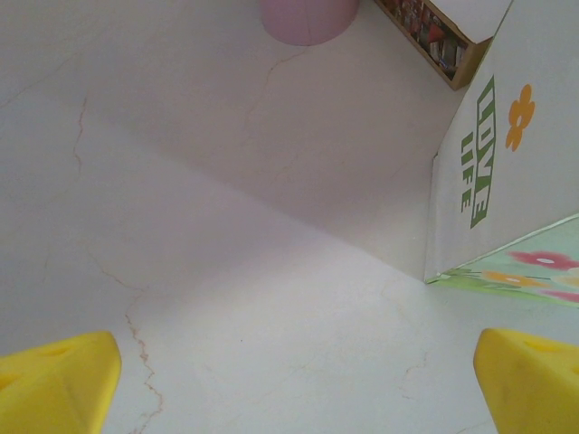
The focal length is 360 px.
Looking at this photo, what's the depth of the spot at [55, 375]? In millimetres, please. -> About 71 millimetres.
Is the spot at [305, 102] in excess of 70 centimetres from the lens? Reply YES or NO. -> NO.
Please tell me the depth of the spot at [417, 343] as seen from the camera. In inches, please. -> Depth: 10.5 inches.
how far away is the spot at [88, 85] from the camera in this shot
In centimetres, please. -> Looks like 39.3 centimetres.
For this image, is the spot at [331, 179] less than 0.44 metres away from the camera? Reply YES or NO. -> YES.
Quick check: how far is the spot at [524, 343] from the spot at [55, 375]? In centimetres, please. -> Estimated: 10.1 centimetres.
